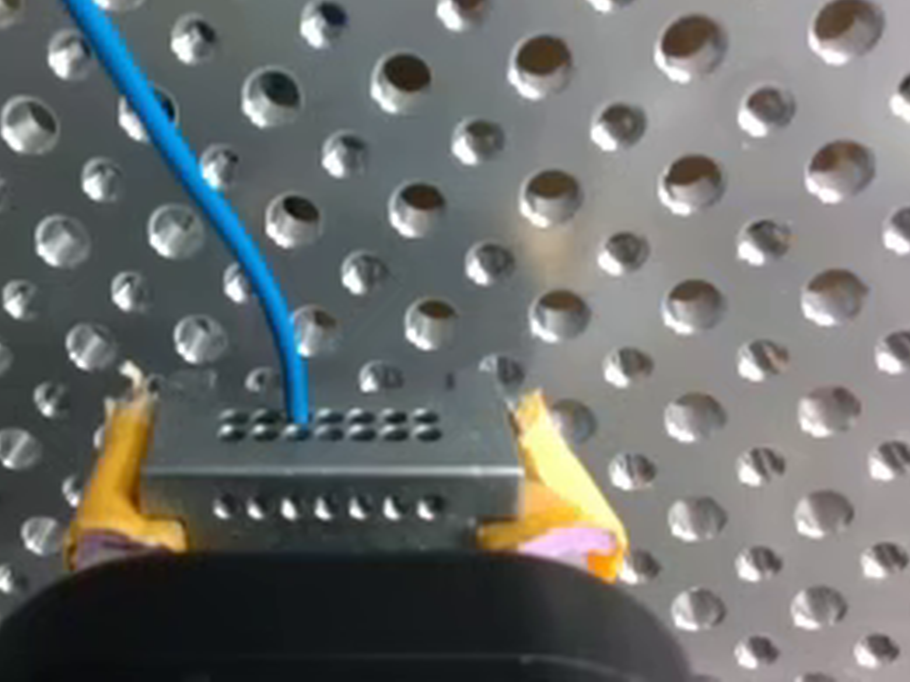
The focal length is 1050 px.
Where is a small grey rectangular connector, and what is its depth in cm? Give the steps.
Position in the image: (383, 480)
Edges: (148, 461), (516, 461)
Span in pixels = 516 - 148 = 368 px
Actual span ≈ 4.0 cm
Distance from the camera = focal length * actual span / span in pixels = 1050 * 4.0 / 368 = 11.4 cm
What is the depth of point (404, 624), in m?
0.077
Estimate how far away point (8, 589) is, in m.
0.213
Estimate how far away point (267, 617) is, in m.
0.079
